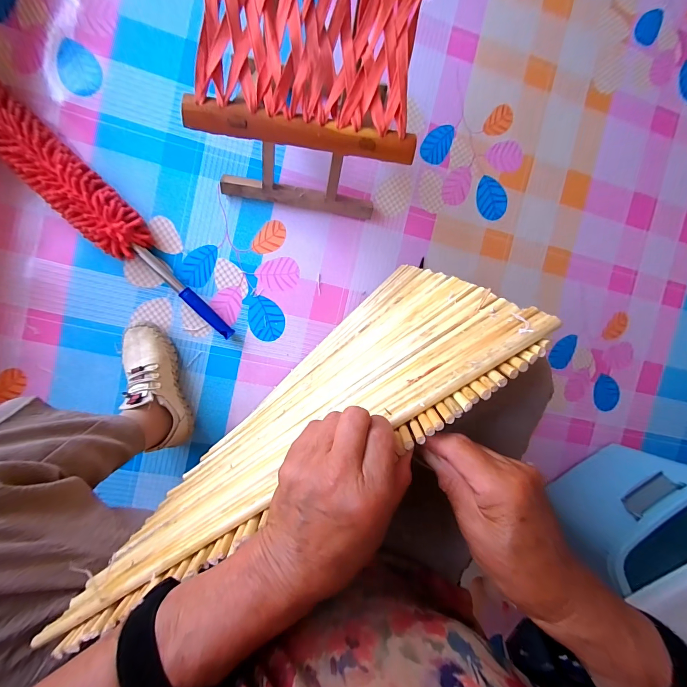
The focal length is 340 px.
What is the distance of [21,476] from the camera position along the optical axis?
338mm

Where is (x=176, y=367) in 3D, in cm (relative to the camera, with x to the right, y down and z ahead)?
(-31.7, 4.5, 64.2)

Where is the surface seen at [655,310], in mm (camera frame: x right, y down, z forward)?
(708, -74, 767)

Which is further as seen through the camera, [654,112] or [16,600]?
[654,112]

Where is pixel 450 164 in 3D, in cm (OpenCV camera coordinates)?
(21.9, -36.5, 68.8)

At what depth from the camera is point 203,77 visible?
0.389m

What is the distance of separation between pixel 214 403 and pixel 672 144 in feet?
3.661

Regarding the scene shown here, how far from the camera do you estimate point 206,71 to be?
38.9 cm

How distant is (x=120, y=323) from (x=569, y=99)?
1.017 metres

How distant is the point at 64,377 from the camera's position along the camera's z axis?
624mm

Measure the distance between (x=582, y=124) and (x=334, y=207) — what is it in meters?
0.561

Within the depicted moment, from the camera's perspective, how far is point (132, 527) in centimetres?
39.6

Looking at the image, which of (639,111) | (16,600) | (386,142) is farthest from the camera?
(639,111)

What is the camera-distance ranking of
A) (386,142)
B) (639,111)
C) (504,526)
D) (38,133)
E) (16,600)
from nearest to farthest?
(504,526) < (16,600) < (386,142) < (38,133) < (639,111)

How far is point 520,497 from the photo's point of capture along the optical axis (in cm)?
20.3

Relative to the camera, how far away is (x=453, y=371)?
25.8cm

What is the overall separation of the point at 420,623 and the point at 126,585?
0.226 meters

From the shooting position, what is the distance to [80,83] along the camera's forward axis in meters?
0.567

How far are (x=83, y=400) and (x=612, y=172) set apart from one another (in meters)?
1.164

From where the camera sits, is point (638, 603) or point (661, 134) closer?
point (638, 603)

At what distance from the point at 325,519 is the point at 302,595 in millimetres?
51

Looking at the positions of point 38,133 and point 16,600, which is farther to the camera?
point 38,133

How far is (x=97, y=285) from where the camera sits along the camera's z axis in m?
0.613
